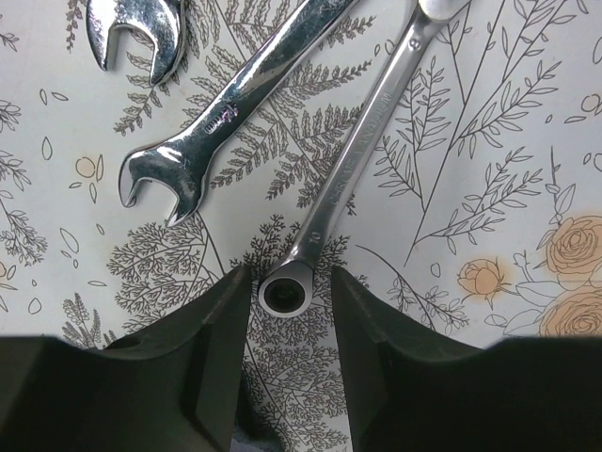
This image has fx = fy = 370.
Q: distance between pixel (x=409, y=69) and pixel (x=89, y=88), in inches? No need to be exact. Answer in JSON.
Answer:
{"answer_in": 4}
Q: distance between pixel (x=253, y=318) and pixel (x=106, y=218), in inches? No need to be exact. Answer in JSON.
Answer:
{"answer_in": 3}
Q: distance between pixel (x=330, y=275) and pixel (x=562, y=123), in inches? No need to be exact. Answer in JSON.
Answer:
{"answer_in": 4}
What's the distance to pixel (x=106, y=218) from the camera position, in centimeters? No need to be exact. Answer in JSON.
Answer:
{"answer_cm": 14}
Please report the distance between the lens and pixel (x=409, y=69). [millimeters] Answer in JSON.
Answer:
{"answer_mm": 120}
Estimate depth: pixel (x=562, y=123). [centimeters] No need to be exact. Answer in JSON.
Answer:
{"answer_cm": 13}
